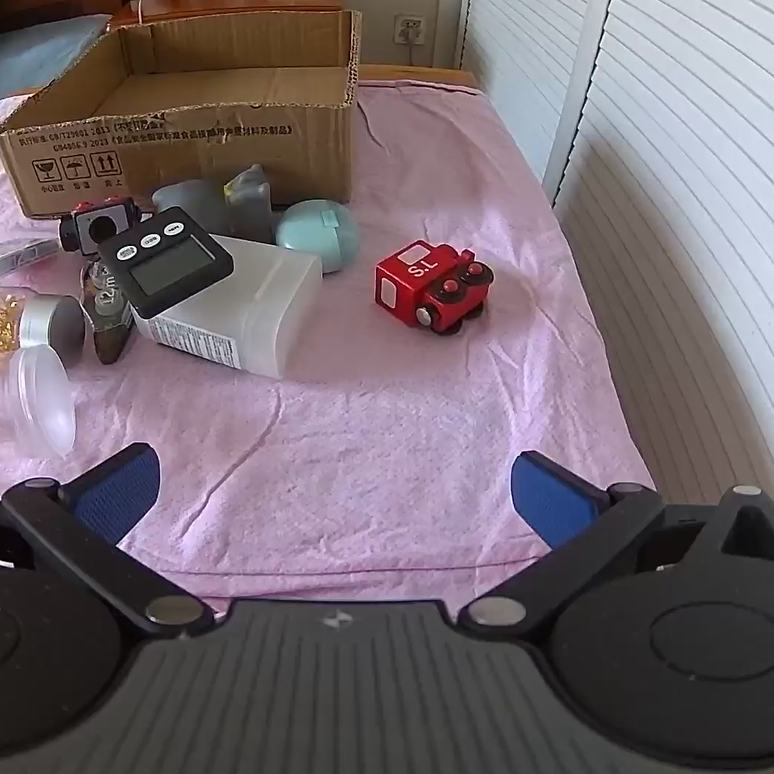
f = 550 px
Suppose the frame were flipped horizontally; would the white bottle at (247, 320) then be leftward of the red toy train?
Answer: no
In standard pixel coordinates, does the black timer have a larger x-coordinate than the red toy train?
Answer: no
